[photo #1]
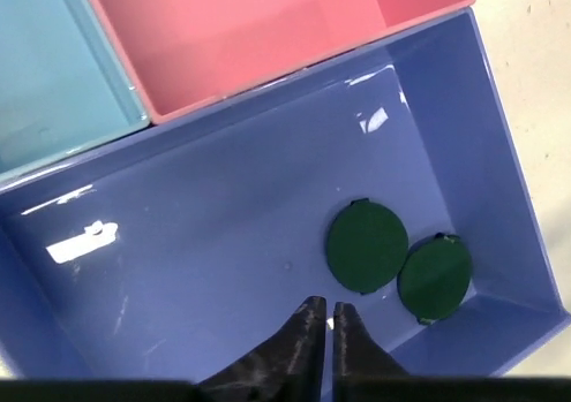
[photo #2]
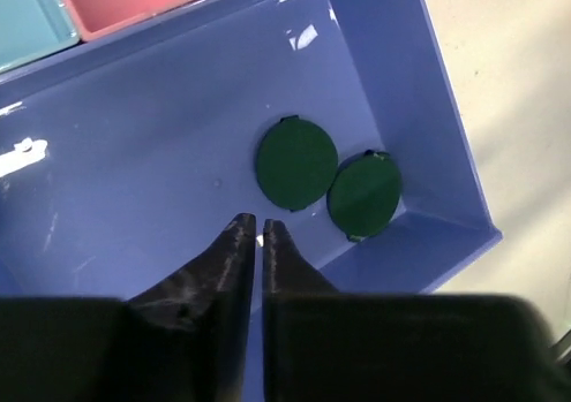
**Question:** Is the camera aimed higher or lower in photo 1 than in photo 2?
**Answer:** higher

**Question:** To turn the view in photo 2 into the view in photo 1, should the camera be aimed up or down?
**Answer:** up

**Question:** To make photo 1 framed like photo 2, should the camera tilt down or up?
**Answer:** down

